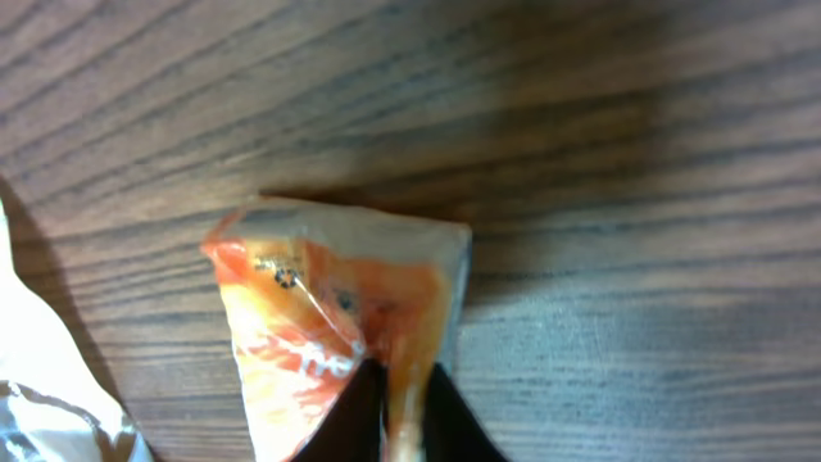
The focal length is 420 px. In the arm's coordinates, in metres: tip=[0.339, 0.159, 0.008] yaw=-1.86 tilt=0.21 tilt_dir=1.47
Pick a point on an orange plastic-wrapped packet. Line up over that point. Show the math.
Orange plastic-wrapped packet: at (340, 276)
Going straight down, the gripper lands at: (405, 382)
Error right in the image ≈ -0.015 m
Error up in the image ≈ 0.024 m
Image right, in the arm's axes = (cos(yaw), sin(yaw)) = (cos(-1.86), sin(-1.86)) = (-0.285, -0.958)
Image up, in the arm's axes = (-sin(yaw), cos(yaw)) = (0.958, -0.285)
Move = error right · image right + error up · image up = -0.015 · (-0.285, -0.958) + 0.024 · (0.958, -0.285) = (0.027, 0.008) m
Goal = tip + move = (0.339, 0.159) + (0.027, 0.008) = (0.366, 0.167) m
Distance to move = √(0.027² + 0.008²) = 0.028 m
Lined up before moving (within 0.02 m)? 0.028 ≥ 0.02, so no
